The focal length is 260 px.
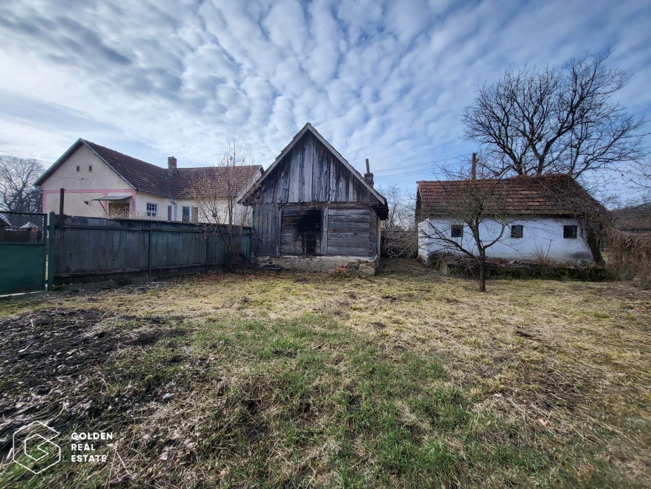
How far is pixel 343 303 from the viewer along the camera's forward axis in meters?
6.28

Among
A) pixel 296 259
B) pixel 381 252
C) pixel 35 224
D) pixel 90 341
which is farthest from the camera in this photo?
pixel 381 252

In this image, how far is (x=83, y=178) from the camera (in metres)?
18.8

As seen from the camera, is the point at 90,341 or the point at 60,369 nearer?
the point at 60,369

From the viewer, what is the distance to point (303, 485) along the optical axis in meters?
1.73

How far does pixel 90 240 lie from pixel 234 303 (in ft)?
15.0

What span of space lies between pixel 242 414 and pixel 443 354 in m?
2.66

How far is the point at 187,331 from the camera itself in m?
4.08

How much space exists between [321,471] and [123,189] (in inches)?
873

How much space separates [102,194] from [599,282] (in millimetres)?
27553

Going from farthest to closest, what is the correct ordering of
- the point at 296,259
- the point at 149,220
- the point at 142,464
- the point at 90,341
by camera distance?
the point at 296,259, the point at 149,220, the point at 90,341, the point at 142,464

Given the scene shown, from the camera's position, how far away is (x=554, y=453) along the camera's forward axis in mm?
2016

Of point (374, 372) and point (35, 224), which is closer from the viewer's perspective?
point (374, 372)

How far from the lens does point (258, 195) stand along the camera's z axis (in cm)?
1157

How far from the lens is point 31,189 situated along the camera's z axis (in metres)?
32.1

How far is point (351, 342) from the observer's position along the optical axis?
3844 mm

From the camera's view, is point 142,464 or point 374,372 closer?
point 142,464

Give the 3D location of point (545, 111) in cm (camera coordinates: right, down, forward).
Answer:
(1492, -900, 1783)

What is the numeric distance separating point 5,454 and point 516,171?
73.9 ft

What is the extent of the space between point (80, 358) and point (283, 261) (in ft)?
27.9

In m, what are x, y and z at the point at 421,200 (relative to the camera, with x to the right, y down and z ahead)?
(5.91, -2.70, 16.23)

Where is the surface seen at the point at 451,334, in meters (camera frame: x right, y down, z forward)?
(2.07, 1.48, 4.34)

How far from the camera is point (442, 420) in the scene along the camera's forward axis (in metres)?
2.31
